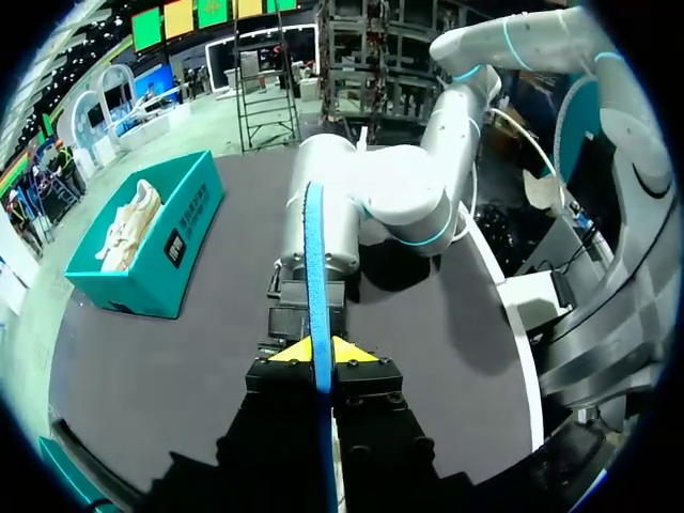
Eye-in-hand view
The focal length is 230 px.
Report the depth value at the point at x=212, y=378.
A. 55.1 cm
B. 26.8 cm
B. 26.8 cm
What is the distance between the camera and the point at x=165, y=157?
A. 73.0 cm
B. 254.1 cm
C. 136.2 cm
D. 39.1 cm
B. 254.1 cm
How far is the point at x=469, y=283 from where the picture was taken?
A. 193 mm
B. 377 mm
B. 377 mm
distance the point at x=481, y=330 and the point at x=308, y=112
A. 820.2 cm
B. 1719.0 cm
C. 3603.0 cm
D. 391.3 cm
D. 391.3 cm
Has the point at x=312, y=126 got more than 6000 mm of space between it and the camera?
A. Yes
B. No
B. No
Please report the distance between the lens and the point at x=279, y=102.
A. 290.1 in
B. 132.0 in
B. 132.0 in
